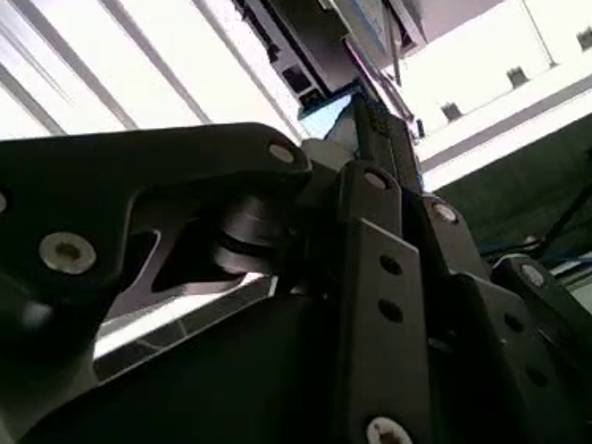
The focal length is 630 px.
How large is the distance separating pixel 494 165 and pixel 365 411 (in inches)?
50.13

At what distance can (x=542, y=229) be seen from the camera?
134.7 centimetres

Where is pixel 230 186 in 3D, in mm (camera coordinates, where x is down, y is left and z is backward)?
(-6, 11, -103)

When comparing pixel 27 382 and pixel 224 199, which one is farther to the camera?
pixel 224 199

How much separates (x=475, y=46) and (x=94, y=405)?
301 millimetres

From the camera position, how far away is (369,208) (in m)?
0.110

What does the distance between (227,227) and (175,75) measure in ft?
0.825

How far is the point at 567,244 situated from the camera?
1.348m

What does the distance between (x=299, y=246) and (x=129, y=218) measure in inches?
1.44

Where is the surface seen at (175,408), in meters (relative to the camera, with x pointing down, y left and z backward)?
(0.019, 0.013, -0.068)

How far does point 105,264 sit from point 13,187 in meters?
0.016

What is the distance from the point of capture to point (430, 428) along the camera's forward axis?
7.0cm

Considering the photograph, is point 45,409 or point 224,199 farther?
point 224,199

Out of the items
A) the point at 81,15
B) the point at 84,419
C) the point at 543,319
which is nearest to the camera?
the point at 84,419

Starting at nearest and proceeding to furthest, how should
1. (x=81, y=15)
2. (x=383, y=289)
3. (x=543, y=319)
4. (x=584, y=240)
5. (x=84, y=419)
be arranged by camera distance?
(x=84, y=419), (x=383, y=289), (x=543, y=319), (x=81, y=15), (x=584, y=240)

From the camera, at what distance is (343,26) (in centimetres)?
16.5

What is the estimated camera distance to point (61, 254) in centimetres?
7.5

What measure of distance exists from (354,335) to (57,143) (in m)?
0.050

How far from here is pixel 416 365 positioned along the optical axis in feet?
0.254

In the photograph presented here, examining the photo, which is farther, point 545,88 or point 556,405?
point 545,88

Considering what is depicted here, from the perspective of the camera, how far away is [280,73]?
0.175 metres

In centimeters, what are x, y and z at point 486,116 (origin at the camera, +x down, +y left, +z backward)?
(-5.9, -10.7, -34.4)

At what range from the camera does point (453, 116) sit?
34.6 cm
